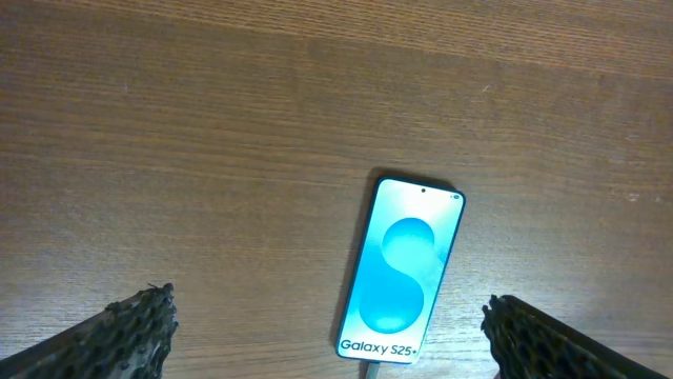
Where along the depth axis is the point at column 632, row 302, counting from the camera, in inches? Around 13 inches.
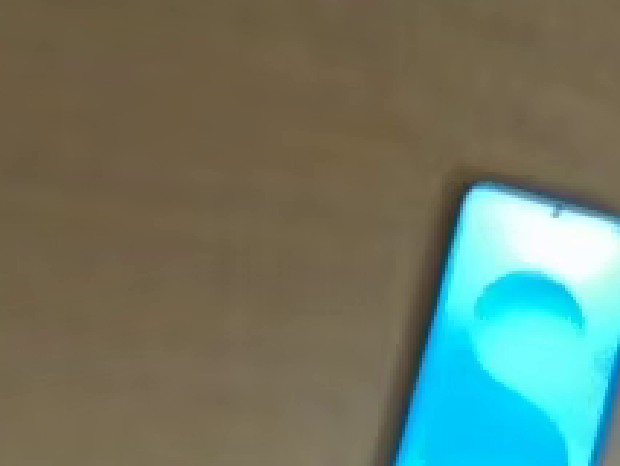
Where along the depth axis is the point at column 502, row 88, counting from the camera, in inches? Around 15 inches.
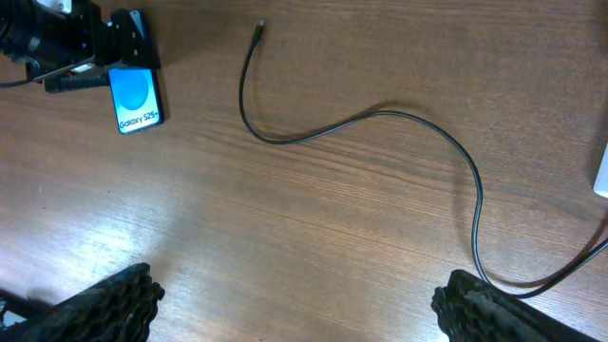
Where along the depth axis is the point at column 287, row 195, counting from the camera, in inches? Around 15 inches.
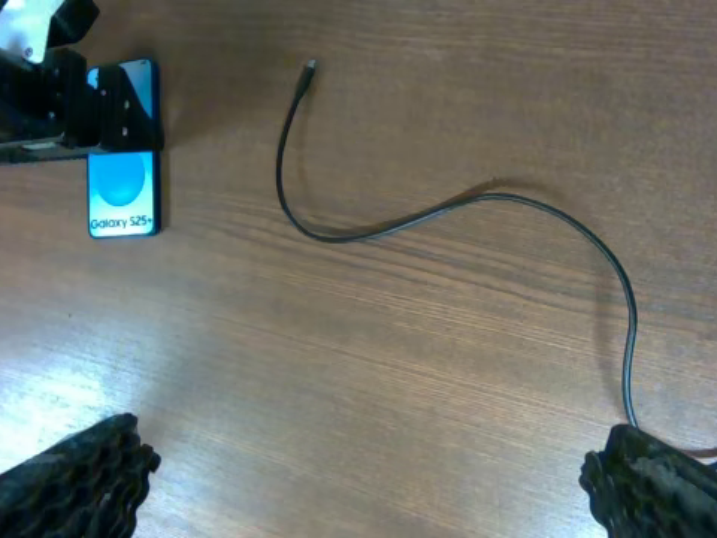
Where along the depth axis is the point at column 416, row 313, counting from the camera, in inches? Around 15 inches.
